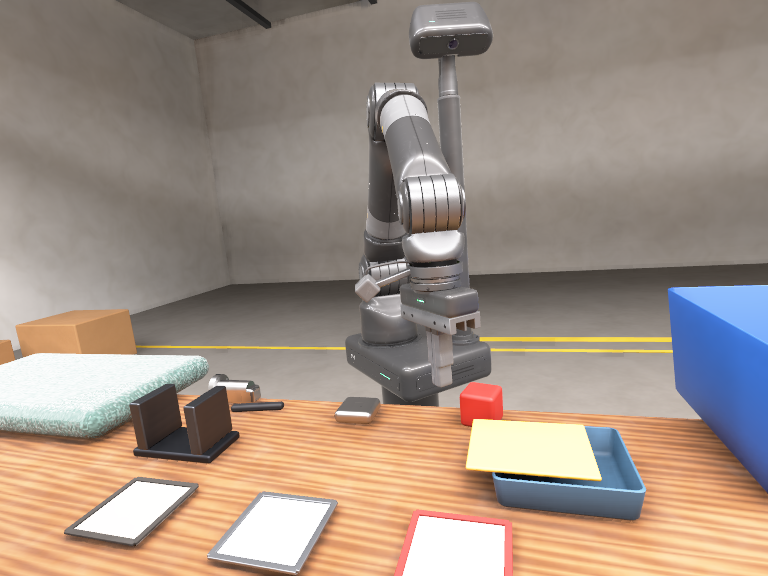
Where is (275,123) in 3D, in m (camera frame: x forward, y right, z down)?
(7.449, -1.890, -2.865)

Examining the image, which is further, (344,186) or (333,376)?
(344,186)

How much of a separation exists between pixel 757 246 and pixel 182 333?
7.559 meters

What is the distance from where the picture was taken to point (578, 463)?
43.6cm

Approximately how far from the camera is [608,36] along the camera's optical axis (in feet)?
19.309

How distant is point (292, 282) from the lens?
7.897m

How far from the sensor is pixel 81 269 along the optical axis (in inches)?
214.61

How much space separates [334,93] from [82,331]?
17.273 ft

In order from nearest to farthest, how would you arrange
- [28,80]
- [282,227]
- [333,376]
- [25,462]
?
1. [25,462]
2. [333,376]
3. [28,80]
4. [282,227]

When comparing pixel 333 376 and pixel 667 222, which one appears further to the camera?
pixel 667 222

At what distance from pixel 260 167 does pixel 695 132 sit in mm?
6727

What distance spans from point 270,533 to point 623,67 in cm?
725.1

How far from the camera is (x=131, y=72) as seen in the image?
20.598 feet

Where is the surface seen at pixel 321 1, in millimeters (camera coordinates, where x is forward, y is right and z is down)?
(6593, -963, -4416)

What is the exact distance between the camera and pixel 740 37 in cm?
550.2

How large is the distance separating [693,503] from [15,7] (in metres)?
7.094

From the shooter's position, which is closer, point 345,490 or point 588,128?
point 345,490

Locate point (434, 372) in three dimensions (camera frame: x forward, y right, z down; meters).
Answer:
(0.565, 0.067, 0.112)

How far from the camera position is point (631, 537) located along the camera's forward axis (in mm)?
390

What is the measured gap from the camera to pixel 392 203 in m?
0.943

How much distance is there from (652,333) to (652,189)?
3.579 m

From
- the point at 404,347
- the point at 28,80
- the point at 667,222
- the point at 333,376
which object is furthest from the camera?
the point at 667,222

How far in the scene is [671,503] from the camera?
1.404 feet
